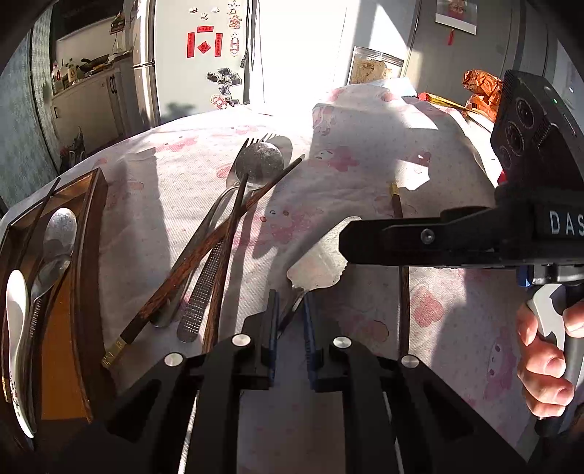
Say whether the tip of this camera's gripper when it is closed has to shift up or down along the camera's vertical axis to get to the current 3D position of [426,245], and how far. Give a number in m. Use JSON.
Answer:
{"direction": "up", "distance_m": 0.033}

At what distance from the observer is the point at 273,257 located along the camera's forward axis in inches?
5.89

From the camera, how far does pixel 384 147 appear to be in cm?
23.4

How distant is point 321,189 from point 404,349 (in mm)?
152

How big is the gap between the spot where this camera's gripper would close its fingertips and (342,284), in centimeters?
3.6

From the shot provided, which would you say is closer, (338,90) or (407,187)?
(407,187)

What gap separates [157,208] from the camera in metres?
0.170

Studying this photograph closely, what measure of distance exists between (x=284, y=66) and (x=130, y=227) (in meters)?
0.866

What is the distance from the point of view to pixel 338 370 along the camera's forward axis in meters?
0.065

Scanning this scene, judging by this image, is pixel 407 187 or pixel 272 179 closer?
pixel 272 179

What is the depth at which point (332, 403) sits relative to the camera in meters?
0.093

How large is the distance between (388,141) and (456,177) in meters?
0.090

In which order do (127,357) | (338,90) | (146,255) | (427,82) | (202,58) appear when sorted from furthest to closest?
(427,82) → (202,58) → (338,90) → (146,255) → (127,357)

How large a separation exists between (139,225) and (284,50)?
866 millimetres

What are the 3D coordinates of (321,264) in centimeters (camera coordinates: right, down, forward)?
(1.9, 1.4, 13.2)

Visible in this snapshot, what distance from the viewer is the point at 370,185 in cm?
21.9

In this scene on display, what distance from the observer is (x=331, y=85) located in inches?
29.96

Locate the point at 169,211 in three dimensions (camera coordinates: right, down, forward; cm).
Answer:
(-10.2, -2.5, 16.9)

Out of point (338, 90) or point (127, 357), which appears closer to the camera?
point (127, 357)

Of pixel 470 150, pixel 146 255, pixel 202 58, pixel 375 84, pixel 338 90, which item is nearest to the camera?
pixel 146 255

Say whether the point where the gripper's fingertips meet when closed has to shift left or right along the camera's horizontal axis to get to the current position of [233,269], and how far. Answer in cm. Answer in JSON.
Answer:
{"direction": "left", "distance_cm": 3.6}

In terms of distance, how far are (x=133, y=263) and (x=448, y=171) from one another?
30.2 centimetres

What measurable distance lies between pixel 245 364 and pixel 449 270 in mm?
178

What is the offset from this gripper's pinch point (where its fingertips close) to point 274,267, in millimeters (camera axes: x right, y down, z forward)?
(-10, -18, 14)

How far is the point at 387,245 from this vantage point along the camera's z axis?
0.080 metres

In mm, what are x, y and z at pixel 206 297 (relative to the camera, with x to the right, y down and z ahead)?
(-50, 34, 125)

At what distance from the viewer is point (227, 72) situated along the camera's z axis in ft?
2.087
